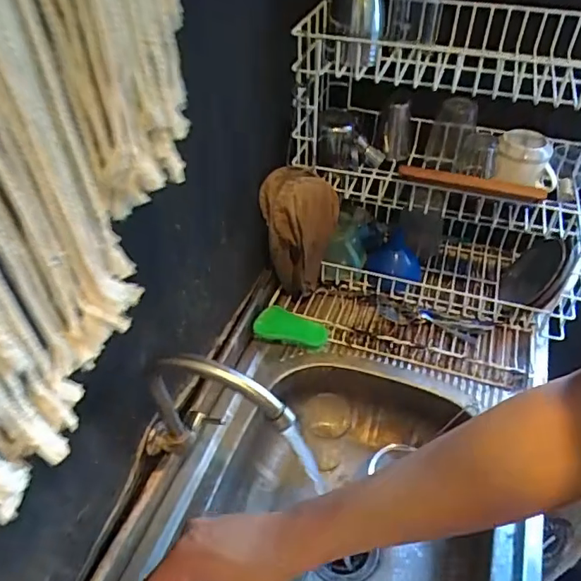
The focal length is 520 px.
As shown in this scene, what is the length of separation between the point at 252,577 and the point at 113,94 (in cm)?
36.0

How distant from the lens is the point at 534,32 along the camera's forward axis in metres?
0.79

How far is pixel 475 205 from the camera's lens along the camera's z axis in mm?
788

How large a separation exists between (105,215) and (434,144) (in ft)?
2.26

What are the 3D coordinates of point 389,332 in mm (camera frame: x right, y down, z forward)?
(170, 72, 890)

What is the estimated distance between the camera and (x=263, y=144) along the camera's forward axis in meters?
1.00

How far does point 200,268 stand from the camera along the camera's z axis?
655 millimetres

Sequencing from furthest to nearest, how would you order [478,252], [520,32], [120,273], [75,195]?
1. [478,252]
2. [520,32]
3. [120,273]
4. [75,195]

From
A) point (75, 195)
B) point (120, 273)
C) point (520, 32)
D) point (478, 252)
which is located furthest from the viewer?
point (478, 252)

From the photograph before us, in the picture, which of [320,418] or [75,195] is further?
[320,418]

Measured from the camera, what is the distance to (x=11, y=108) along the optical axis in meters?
0.27

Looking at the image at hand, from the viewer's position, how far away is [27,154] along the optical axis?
287 mm

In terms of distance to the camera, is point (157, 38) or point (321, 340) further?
point (321, 340)

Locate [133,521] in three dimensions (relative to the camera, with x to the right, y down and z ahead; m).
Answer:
(-0.188, 0.277, 0.620)

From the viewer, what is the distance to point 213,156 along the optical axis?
103.5 cm

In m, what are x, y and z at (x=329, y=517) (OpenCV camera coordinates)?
(0.030, 0.176, 0.401)

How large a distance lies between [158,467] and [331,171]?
0.49 meters

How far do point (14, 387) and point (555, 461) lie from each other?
0.37 meters

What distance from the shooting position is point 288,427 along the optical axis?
488mm

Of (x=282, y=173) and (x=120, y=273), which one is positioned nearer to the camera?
(x=120, y=273)

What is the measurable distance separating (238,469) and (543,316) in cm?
55.2

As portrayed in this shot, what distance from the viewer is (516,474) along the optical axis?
1.264 ft

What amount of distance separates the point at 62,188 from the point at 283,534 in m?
0.30
